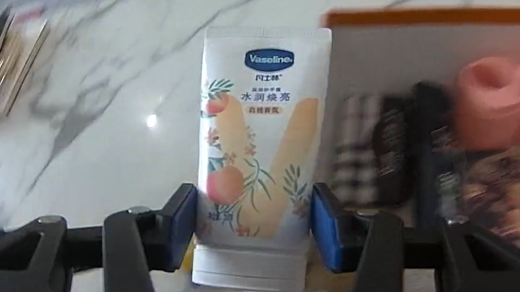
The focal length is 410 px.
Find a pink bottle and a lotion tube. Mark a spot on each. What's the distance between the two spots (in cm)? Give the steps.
Pink bottle: at (494, 106), depth: about 25.4 cm
Lotion tube: at (261, 144), depth: about 12.5 cm
Offset across the image: about 16.7 cm
Depth offset = 25.4 - 12.5 = 12.9 cm
Straight-line distance = sqrt(offset across the image^2 + depth offset^2) = sqrt(16.7^2 + 12.9^2) = 21.1 cm
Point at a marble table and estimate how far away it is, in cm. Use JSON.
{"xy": [130, 78], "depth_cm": 50.3}
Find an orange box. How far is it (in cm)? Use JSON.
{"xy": [507, 17], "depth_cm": 25.4}
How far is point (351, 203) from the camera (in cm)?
29.7
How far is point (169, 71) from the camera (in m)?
0.49
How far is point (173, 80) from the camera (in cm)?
47.7
